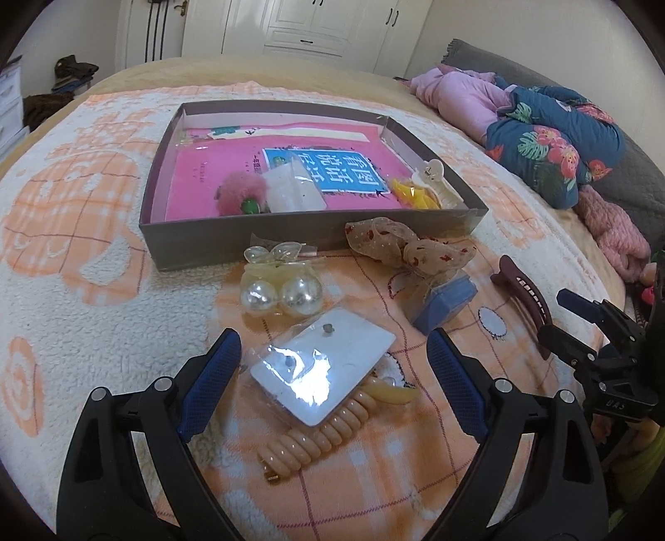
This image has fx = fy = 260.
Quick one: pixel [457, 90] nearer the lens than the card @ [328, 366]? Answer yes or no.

no

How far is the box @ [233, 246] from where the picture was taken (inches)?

~5.6 in

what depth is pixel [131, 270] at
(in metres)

~0.128 m

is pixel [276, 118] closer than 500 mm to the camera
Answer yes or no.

yes

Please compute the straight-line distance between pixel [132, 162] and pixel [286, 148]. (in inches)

~6.8 in

